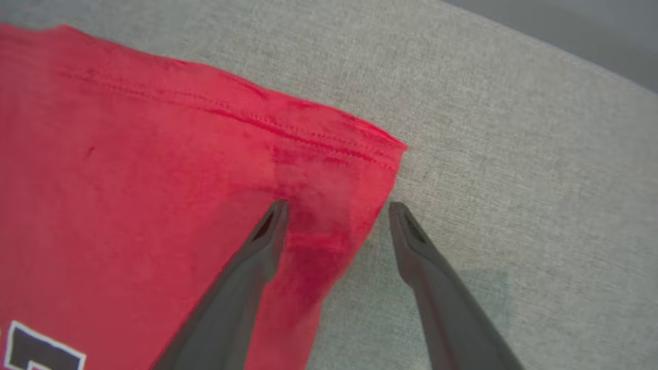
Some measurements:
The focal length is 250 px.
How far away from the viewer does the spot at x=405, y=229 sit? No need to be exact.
~9 cm
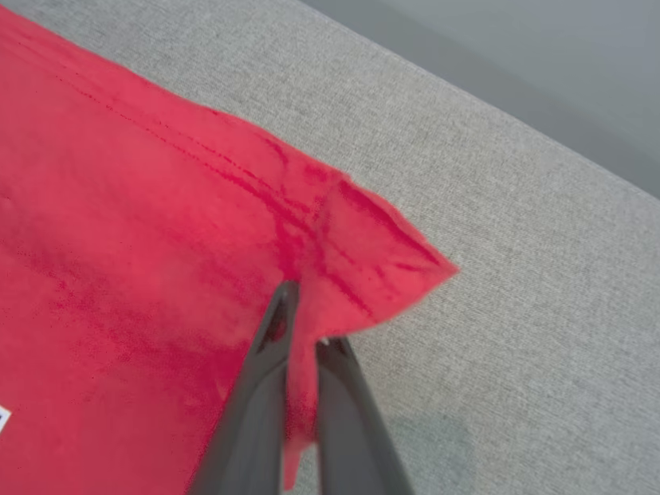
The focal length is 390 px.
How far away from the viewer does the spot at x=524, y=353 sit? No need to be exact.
~17 cm
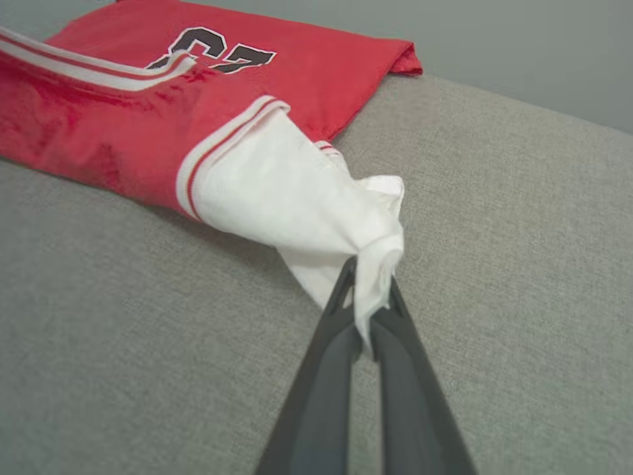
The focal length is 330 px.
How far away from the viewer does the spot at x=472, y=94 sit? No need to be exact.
~29 cm
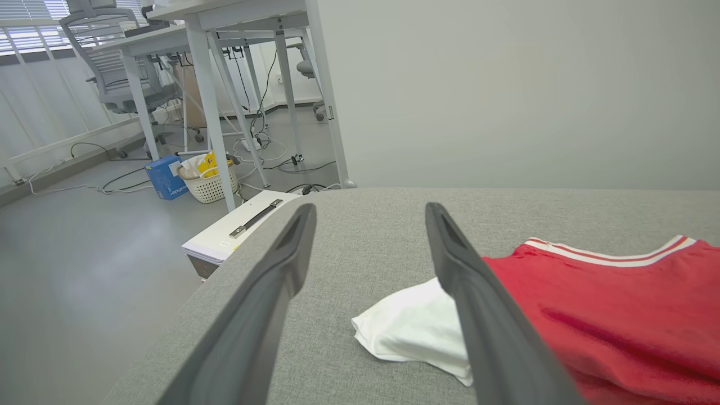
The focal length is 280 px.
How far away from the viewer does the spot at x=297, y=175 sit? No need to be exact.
~153 cm
